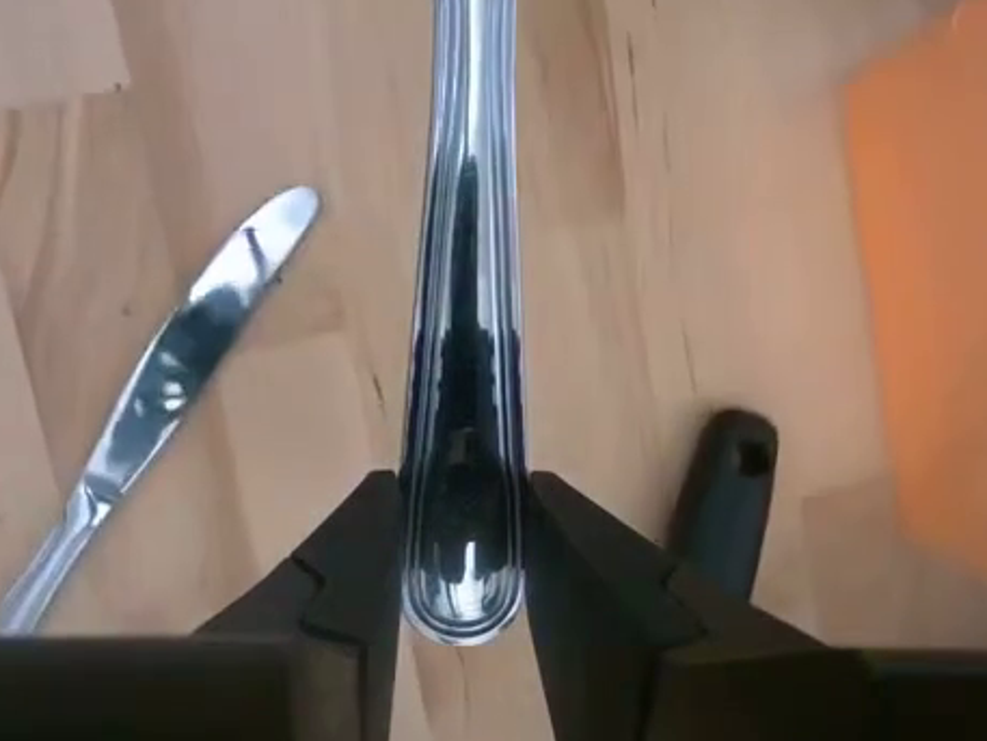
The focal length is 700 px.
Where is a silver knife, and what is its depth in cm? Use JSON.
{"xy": [180, 364], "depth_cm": 20.4}
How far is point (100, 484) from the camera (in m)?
0.204
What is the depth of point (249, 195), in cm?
20.5
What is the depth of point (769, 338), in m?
0.230
